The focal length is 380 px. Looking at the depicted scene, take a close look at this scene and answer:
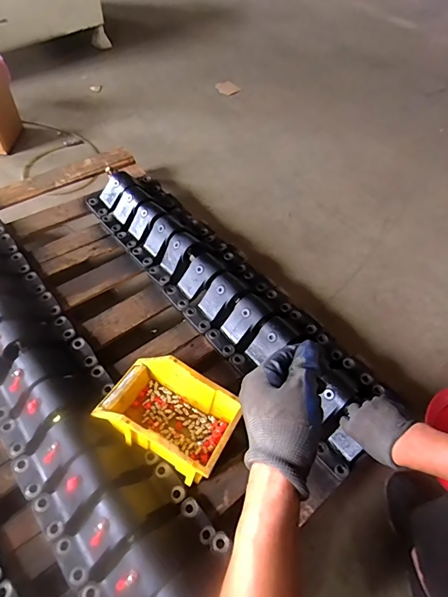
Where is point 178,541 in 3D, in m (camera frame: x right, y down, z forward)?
(-0.075, 0.402, 0.624)

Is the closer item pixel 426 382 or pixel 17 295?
pixel 17 295

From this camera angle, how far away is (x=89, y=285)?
97.5 cm

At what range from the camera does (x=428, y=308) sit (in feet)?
3.672

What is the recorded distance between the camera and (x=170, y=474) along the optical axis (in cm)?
70.7

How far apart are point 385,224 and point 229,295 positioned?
789 millimetres

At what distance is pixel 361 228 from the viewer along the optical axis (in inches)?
52.72

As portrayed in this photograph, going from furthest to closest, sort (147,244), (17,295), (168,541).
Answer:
1. (147,244)
2. (17,295)
3. (168,541)

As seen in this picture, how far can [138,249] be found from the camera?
1.033 metres

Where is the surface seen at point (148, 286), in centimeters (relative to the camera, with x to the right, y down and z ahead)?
(-19.7, -3.0, 98.2)

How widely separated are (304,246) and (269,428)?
1.004 m

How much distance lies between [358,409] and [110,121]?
1.501 meters

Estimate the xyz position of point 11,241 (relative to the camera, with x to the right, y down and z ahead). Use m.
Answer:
(-0.575, -0.154, 1.022)

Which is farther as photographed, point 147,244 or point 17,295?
point 147,244

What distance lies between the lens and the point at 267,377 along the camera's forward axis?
36.4 cm

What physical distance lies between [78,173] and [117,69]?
0.993 metres

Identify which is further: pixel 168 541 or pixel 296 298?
pixel 296 298

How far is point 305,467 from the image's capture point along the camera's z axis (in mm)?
320

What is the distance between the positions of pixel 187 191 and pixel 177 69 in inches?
31.78

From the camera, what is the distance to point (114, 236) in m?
1.078

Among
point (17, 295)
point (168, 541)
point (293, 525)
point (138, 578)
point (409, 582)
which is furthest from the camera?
point (17, 295)

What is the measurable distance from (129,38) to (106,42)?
13.3cm

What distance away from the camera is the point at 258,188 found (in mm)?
1509
